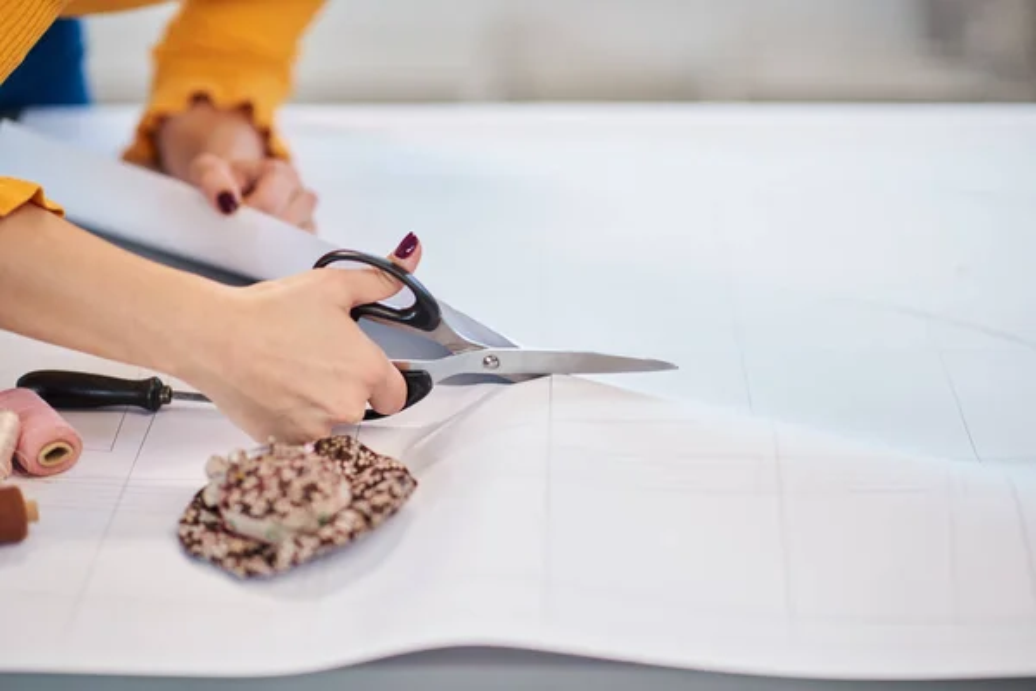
distance from camera to the silver scissors blade at x=532, y=361 = 1.159 meters
3D distance between the silver scissors blade at x=532, y=361 and the awl with black handle at x=101, y=391 = 0.266 meters
the silver scissors blade at x=532, y=361 size along longest axis = 0.172 meters
